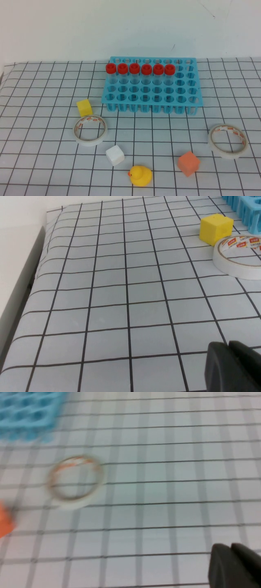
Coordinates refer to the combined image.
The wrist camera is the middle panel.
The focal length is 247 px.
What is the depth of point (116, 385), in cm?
23.1
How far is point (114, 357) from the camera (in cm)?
25.5
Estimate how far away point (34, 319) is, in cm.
31.0
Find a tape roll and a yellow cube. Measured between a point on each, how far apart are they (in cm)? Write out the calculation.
Tape roll: pixel (238, 253), depth ≈ 38.8 cm
Yellow cube: pixel (216, 228), depth ≈ 38.5 cm
Gap in the image plane ≈ 5.2 cm
Depth gap = 38.8 - 38.5 = 0.3 cm
Total distance = √(gap in the image plane² + depth gap²) = √(5.2² + 0.3²) = 5.2 cm
